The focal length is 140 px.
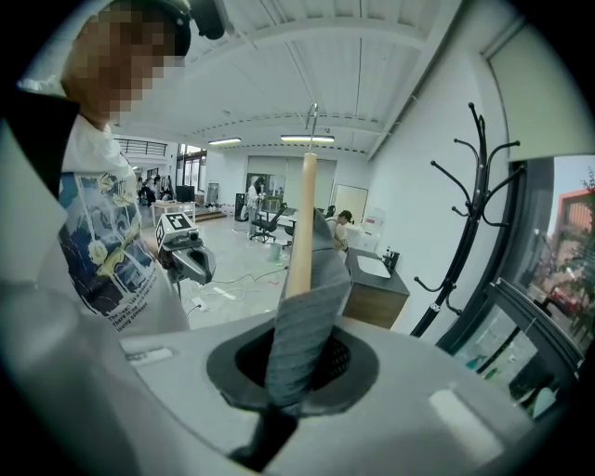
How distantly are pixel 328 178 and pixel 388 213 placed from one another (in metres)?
2.59

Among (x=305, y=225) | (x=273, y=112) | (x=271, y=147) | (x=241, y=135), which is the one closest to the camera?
(x=305, y=225)

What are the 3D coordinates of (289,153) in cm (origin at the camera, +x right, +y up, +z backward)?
(-28.4, 260.6, -395.6)

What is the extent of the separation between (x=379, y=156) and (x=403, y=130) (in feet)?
4.87

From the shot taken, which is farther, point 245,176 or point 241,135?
point 245,176

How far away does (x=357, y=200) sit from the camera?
363.4 centimetres

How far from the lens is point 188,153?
169.16 inches

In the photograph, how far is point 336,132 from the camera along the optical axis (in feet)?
8.81

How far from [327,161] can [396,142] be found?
7.719 feet

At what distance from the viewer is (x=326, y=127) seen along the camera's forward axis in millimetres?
2542

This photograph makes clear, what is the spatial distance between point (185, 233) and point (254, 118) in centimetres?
348.5

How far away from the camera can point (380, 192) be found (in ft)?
7.73

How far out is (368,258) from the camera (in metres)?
1.42

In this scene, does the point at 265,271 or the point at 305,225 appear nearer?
the point at 305,225

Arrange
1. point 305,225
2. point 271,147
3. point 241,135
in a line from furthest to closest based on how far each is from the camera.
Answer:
1. point 271,147
2. point 241,135
3. point 305,225

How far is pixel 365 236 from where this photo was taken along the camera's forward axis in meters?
2.08

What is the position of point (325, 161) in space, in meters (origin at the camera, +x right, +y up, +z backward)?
(0.804, 2.286, -3.834)

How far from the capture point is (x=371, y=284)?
94.6cm

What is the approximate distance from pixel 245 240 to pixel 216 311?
84.33 inches

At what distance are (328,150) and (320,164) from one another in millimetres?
478

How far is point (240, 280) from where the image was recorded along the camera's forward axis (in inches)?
73.82

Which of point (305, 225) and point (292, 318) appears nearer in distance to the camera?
point (292, 318)

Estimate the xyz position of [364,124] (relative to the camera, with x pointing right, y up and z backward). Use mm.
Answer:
(1235, 2132, -2054)
